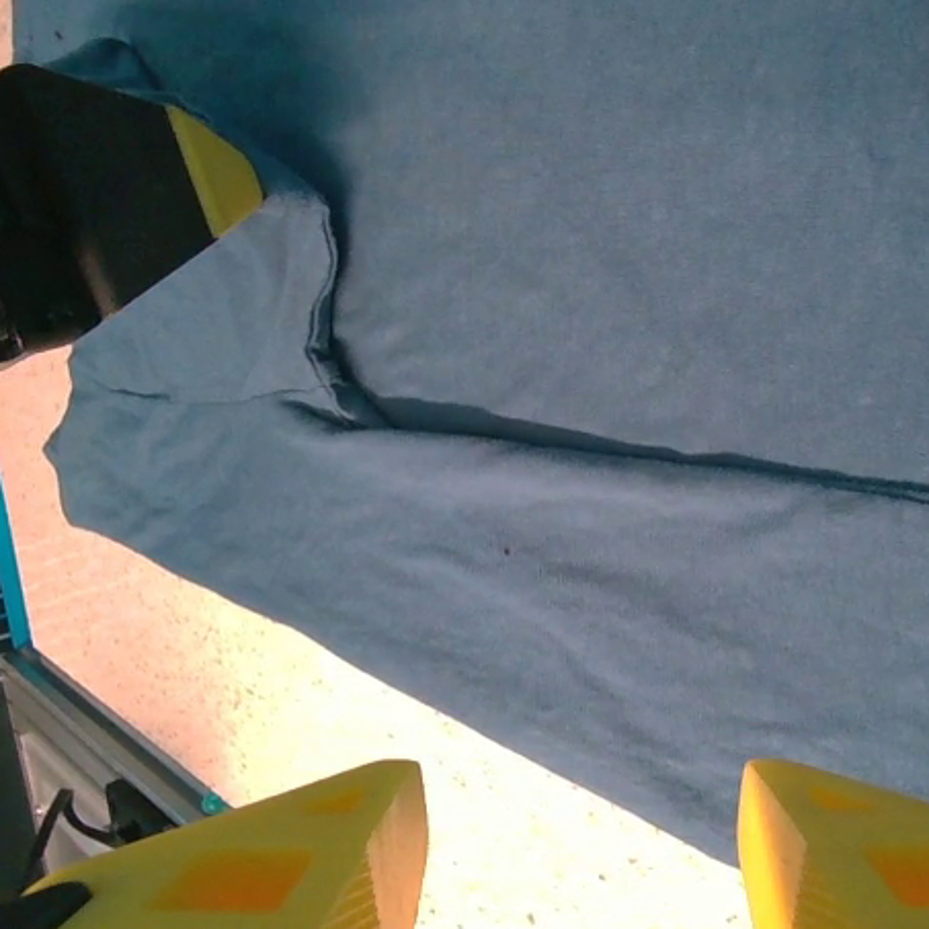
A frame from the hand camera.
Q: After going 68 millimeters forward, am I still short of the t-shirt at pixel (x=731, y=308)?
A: yep
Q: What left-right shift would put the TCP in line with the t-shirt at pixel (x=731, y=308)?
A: Seen from the wrist camera, the t-shirt at pixel (x=731, y=308) is offset from the fingertips by 1.5 inches right.
